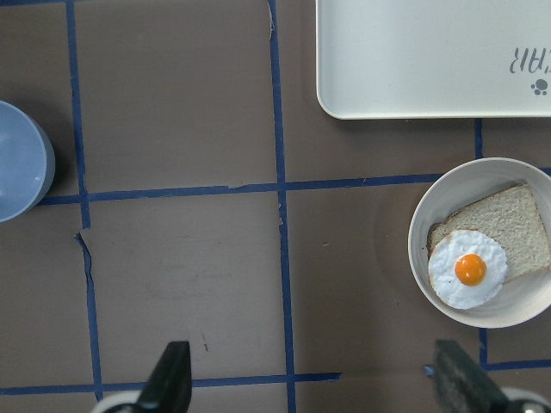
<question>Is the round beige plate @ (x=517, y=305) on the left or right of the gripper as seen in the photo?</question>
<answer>right</answer>
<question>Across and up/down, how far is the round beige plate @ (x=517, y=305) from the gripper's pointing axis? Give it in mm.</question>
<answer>274 mm right, then 96 mm down</answer>
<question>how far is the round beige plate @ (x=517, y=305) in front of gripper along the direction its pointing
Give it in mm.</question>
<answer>roughly 312 mm</answer>
